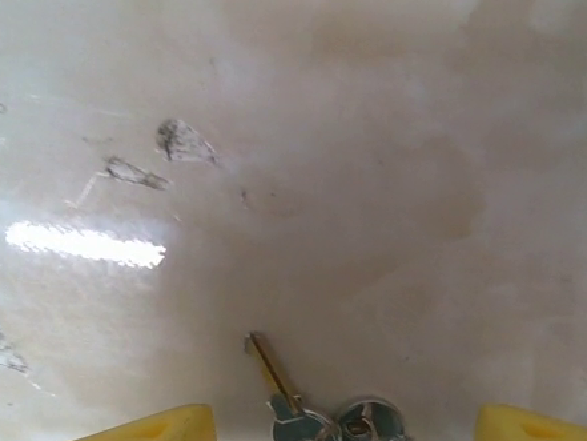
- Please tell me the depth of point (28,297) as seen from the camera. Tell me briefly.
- About 10.0 cm.
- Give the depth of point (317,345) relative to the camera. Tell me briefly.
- Estimated at 9.6 cm.
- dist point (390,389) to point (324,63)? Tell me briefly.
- 6.0 cm
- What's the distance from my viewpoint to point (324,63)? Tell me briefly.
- Approximately 8.1 cm.
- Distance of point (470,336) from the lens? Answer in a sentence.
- It's 9.1 cm away.
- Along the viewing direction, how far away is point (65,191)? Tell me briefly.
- Depth: 9.3 cm.
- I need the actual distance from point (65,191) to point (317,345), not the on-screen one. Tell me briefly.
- Best guess: 5.1 cm.
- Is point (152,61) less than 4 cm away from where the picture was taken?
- No.
